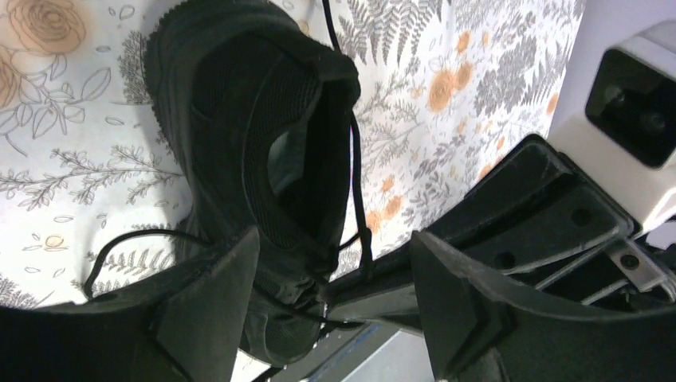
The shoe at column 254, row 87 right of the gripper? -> No.
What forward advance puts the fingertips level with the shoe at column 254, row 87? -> Around 4.2 centimeters to go.
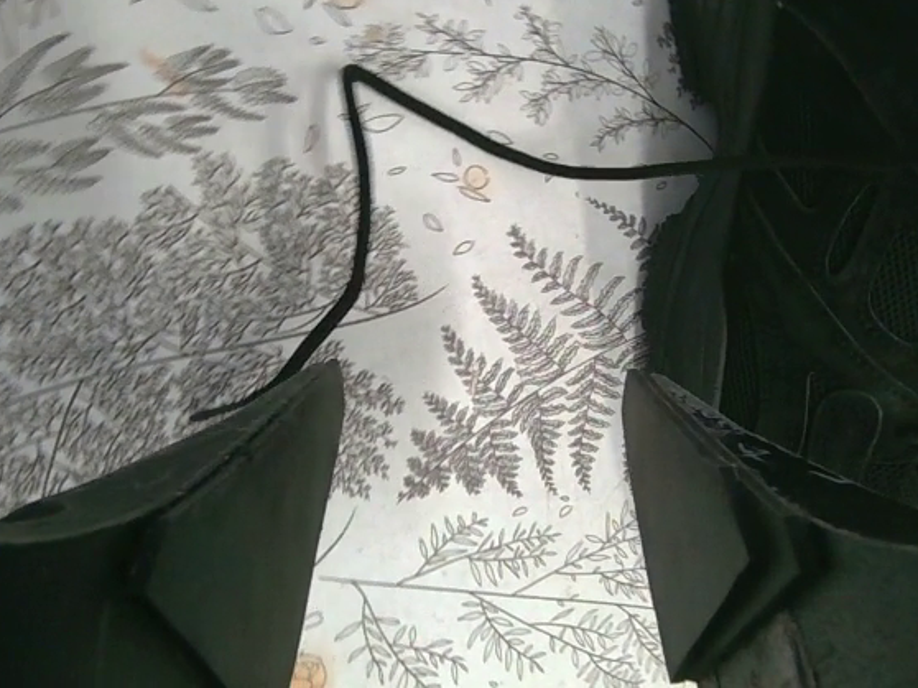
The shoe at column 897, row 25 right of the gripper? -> Yes.
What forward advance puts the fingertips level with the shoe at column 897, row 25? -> Around 7.6 centimeters to go.
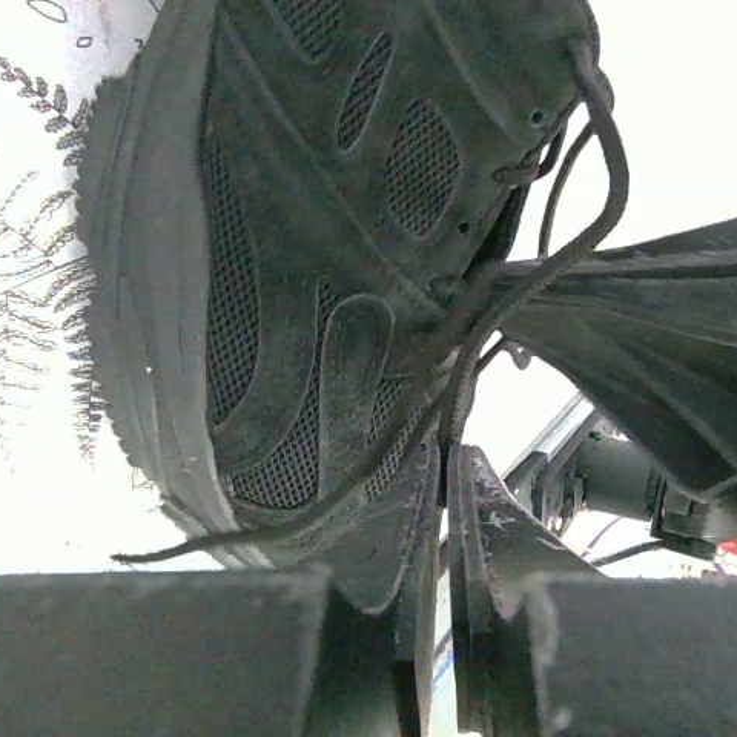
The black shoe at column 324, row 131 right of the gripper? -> No.
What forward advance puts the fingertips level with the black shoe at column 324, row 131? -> Around 4.9 centimeters to go.
